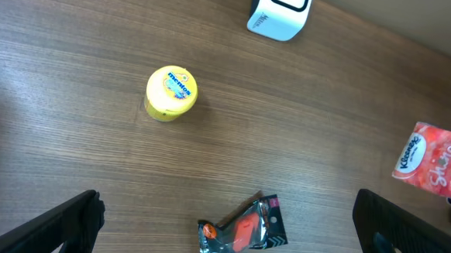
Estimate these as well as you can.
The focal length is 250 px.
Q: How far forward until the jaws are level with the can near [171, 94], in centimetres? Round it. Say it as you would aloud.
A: eighteen centimetres
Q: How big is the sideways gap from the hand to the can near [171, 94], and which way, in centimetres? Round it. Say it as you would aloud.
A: left: six centimetres
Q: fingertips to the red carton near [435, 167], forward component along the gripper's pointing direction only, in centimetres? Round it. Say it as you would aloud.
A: eight centimetres
